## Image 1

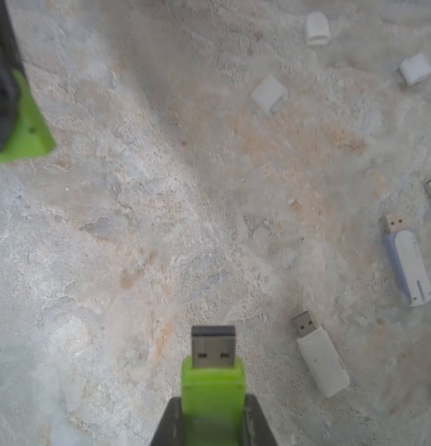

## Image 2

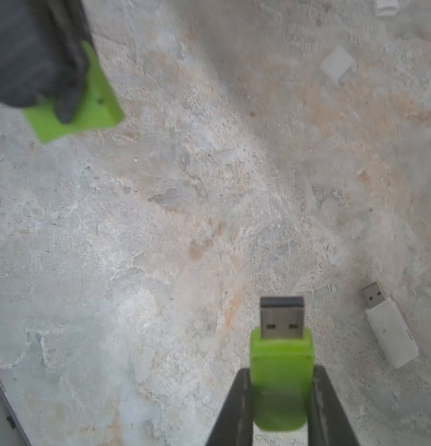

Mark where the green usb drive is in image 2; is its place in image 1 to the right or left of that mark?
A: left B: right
A
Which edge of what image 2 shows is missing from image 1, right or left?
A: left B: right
A
